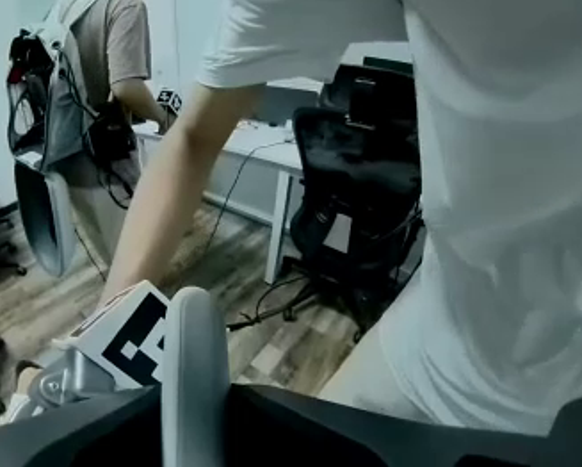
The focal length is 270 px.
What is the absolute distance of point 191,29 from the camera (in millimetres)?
1658

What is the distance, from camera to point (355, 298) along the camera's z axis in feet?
4.998

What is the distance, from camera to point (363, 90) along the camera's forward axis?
81.5 centimetres

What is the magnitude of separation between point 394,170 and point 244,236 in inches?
50.16

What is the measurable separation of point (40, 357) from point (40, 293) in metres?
0.506

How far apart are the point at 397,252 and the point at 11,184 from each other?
10.148 ft

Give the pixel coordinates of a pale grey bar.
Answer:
(180, 384)

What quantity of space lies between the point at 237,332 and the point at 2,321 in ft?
4.485

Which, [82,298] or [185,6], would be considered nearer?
[82,298]

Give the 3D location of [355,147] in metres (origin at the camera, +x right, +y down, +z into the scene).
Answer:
(0.233, -0.301, 0.968)

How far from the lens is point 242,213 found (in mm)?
2237

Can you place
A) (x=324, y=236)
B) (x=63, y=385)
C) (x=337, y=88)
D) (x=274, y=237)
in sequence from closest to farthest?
1. (x=63, y=385)
2. (x=337, y=88)
3. (x=324, y=236)
4. (x=274, y=237)

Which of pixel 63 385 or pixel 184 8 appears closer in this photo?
pixel 63 385

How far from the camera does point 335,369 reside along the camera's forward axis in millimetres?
1232

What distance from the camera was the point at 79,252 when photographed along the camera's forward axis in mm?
1504

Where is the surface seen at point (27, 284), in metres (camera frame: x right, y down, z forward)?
(-1.634, 0.313, 1.146)

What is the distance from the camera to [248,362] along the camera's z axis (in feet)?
3.806

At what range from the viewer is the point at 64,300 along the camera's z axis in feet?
3.772
